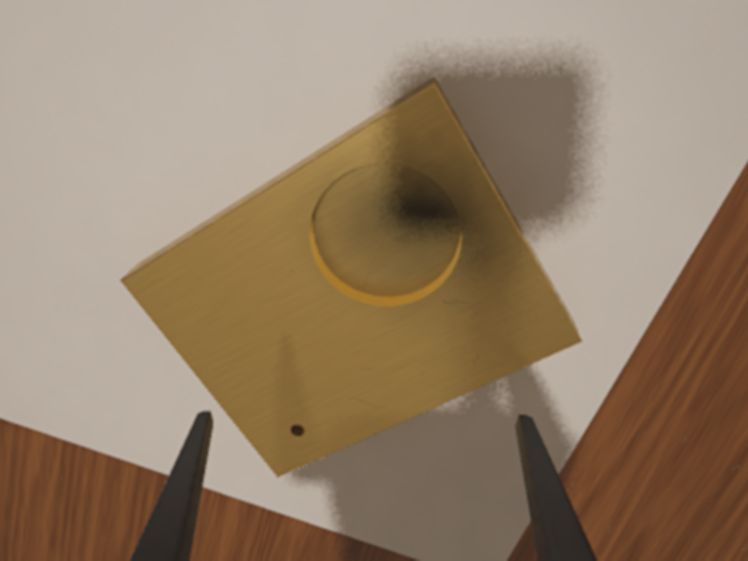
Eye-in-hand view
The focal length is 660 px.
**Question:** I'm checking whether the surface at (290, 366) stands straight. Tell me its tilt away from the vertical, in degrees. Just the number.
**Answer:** 90

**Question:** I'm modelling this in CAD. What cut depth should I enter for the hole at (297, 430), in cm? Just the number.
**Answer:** 0.5

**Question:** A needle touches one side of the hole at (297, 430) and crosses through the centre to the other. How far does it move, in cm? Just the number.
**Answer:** 0.5

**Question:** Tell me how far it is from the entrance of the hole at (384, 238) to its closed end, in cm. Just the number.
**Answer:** 0.7

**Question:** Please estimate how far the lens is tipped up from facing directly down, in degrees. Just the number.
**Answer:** 25

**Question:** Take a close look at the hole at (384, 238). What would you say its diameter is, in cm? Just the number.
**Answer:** 4.5

